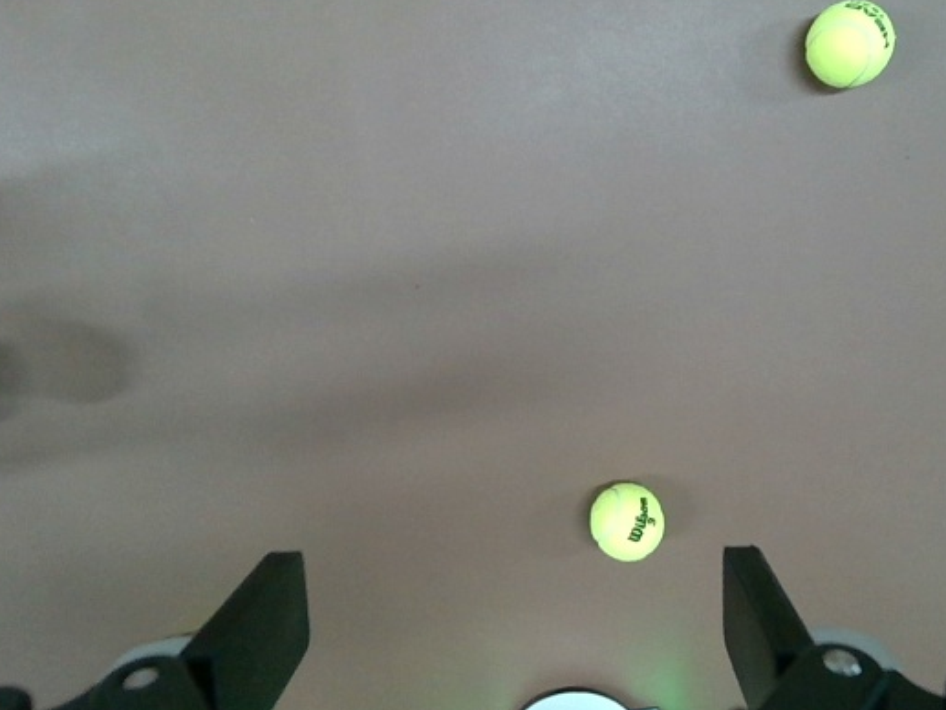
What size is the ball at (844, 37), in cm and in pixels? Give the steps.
Actual size: about 6.6 cm
Edges: (820, 13), (878, 71)
Size in the image = sqrt((878 - 820)^2 + (71 - 13)^2) = 82 px
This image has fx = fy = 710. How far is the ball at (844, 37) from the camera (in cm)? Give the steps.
Distance from the camera = focal length * actual size / size in the image = 710 * 6.6 / 82 = 57.1 cm
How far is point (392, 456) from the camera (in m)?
0.67
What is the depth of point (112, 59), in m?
0.58
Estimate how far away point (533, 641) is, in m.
0.72
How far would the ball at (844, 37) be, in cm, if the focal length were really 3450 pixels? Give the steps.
Distance from the camera = focal length * actual size / size in the image = 3450 * 6.6 / 82 = 277.7 cm
